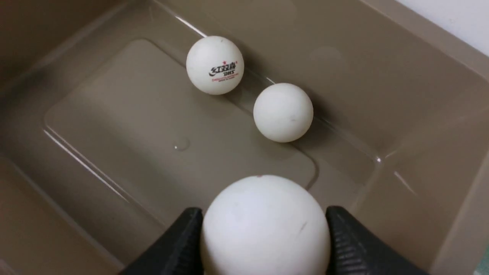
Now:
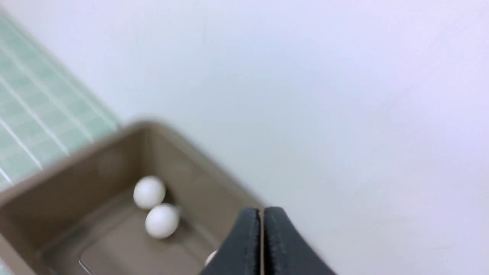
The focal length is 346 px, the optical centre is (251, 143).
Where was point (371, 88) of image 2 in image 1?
out of view
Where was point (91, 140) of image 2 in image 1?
out of view
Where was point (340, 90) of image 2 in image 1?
out of view
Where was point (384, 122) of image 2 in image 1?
out of view
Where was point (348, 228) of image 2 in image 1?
out of view
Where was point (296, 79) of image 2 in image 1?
out of view
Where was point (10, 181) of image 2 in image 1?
out of view
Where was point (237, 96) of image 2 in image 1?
out of view
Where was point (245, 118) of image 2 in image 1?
out of view
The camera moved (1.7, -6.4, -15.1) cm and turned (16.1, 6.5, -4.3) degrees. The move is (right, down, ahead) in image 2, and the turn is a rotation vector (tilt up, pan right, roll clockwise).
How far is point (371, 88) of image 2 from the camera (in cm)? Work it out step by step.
Same point in image 1: out of view, so can't triangulate
Estimated depth ≈ 23.9 cm
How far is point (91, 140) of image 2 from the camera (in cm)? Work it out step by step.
Same point in image 1: out of view, so can't triangulate
Estimated depth ≈ 44.5 cm
